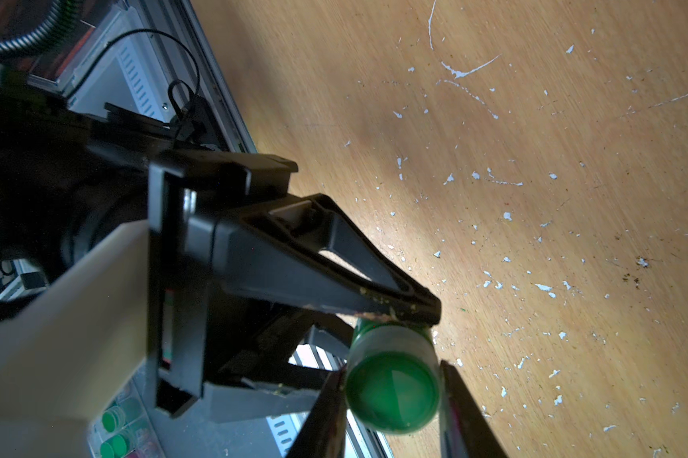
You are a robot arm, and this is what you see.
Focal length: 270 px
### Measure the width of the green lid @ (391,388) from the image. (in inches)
1.1 inches

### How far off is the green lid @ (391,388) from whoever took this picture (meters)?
0.082 meters

